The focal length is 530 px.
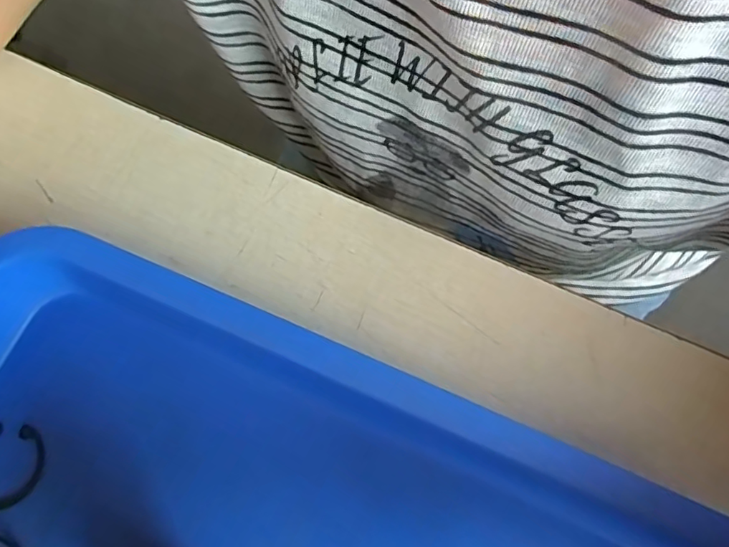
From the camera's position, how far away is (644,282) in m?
0.375

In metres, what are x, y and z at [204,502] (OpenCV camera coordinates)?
(-0.070, 0.100, 0.239)

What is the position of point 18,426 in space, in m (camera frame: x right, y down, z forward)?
(-0.156, 0.069, 0.243)

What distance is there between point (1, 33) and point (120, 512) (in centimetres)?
24.4

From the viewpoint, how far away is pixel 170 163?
0.911 feet

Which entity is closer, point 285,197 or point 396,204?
point 285,197

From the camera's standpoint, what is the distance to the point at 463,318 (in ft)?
0.838

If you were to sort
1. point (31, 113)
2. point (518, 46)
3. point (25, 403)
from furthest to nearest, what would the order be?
point (31, 113)
point (25, 403)
point (518, 46)

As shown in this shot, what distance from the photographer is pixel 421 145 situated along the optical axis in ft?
0.796

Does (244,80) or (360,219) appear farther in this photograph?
(244,80)

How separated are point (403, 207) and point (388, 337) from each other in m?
0.084

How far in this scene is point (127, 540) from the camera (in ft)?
0.759

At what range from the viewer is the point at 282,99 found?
0.311 meters

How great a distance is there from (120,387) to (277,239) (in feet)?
0.328

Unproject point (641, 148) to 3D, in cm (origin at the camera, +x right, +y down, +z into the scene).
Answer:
(9.5, -4.3, 18.2)

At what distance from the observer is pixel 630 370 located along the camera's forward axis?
24.8 centimetres

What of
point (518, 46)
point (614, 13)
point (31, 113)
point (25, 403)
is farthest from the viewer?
point (31, 113)

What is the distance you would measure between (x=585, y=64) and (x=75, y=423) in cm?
25.4

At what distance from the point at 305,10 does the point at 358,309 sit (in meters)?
0.135

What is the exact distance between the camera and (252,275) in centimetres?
26.2

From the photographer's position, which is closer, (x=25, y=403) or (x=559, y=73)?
(x=559, y=73)

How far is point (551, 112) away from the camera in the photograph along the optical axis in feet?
0.623

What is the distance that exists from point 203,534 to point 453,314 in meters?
0.146
